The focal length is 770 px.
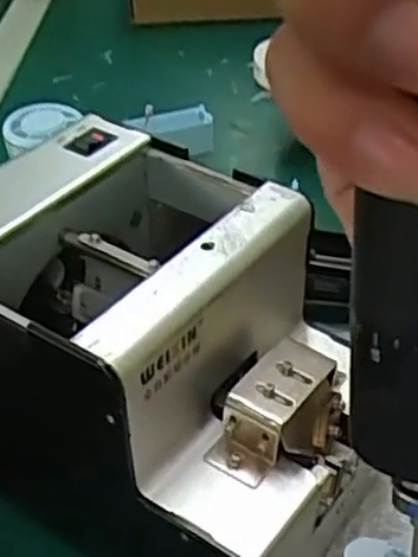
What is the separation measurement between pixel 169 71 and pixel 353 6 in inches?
27.23

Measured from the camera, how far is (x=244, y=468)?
29.4 cm

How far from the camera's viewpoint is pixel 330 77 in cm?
11.7

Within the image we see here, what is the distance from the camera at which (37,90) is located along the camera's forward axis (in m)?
0.77

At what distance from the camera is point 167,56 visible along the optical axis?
0.82 m

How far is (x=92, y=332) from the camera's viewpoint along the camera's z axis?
0.845ft

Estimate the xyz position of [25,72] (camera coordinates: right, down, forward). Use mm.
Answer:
(-181, -197, 810)

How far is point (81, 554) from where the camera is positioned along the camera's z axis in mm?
347

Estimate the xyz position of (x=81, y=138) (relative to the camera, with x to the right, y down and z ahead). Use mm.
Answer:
(-57, -60, 357)

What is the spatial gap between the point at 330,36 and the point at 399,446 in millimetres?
71

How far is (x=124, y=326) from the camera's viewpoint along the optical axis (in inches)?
10.15

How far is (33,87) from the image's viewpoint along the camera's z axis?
775 millimetres

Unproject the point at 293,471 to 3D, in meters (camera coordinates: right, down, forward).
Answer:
(0.033, 0.075, 0.292)

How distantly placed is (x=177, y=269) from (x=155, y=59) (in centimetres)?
56.9

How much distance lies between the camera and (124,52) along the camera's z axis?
32.26 inches

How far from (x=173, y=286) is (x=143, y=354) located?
3.1cm
